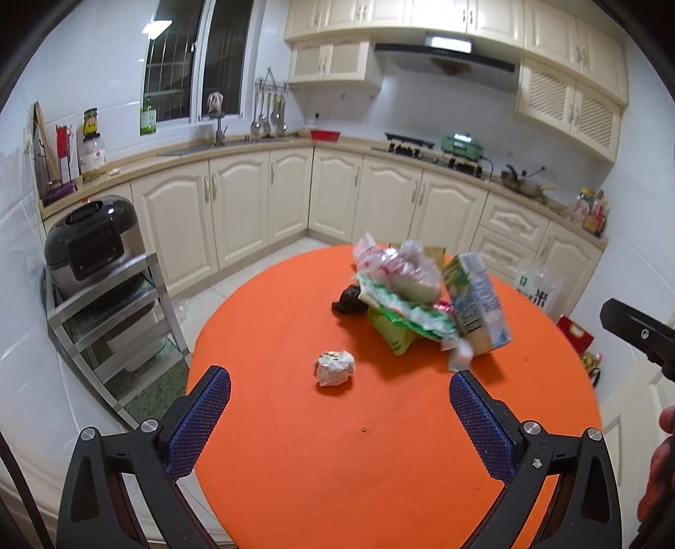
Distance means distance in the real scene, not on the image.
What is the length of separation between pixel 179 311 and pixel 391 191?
5.150 ft

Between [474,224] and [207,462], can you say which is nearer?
[207,462]

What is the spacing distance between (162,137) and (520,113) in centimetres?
239.3

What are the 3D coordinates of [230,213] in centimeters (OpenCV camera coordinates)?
(-66.1, -50.2, 148.8)

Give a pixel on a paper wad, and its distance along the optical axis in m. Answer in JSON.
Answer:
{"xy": [335, 367], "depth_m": 0.335}

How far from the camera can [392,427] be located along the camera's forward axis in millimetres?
314

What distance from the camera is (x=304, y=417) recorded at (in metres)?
0.313

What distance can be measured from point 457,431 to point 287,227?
6.357ft

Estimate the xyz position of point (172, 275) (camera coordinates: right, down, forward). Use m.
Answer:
(-0.936, -0.116, 1.297)

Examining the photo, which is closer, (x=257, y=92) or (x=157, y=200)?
(x=157, y=200)

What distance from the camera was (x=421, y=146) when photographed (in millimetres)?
1637

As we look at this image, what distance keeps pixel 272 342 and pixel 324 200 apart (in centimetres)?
187.7

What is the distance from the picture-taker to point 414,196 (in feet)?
5.502

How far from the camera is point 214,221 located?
1.411m

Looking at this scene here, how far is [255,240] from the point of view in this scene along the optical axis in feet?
5.808

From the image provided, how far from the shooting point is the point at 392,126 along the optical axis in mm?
1975

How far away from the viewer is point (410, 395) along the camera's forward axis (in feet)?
1.162

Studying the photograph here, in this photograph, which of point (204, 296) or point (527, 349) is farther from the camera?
point (204, 296)
